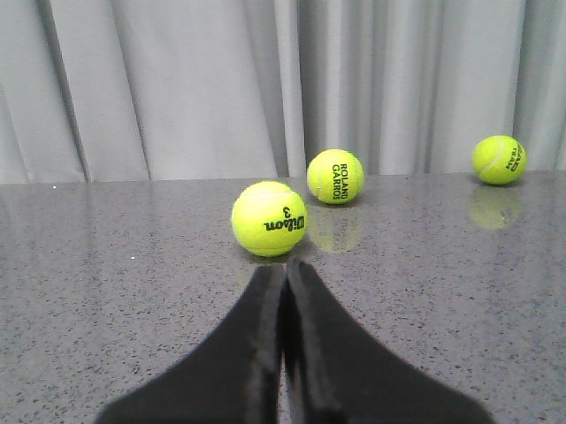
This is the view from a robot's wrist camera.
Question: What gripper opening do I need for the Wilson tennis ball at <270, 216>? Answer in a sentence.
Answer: Edge to edge, the Wilson tennis ball at <270, 216> spans 6.7 centimetres.

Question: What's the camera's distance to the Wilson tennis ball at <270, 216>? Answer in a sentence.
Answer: The distance from the camera to the Wilson tennis ball at <270, 216> is 36.4 centimetres.

